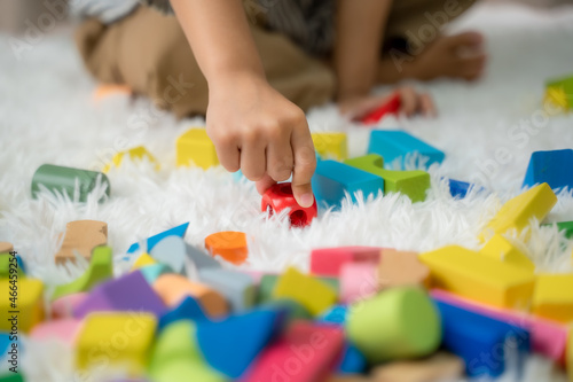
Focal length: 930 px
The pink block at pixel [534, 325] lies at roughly 15.5 in from the camera.
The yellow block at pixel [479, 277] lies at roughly 16.3 in from the camera.
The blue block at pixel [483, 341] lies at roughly 14.8 in from the camera.
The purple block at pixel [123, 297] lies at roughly 15.9 in from the camera.
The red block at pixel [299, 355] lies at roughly 14.3 in from the camera.
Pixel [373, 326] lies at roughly 14.8 in from the camera.
